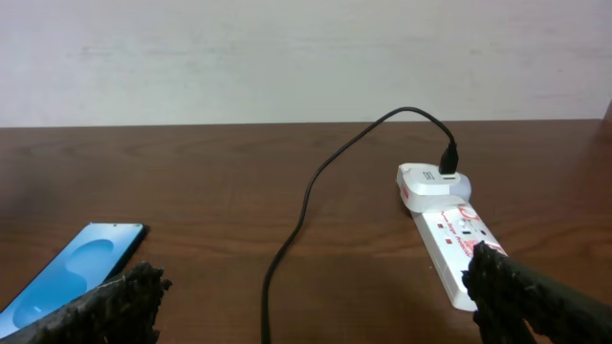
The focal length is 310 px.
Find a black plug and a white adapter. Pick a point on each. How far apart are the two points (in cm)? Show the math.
Black plug: pixel (449, 161), depth ≈ 33.0 cm
White adapter: pixel (434, 192), depth ≈ 32.2 cm
Offset in the image plane ≈ 3.9 cm
Depth offset = 33.0 − 32.2 = 0.8 cm
Distance = √(offset in the image plane² + depth offset²) = √(3.9² + 0.8²) = 4.0 cm
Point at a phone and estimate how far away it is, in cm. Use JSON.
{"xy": [90, 261], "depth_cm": 30.8}
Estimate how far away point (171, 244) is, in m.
0.338
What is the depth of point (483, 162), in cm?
46.9
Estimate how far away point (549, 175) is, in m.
0.433
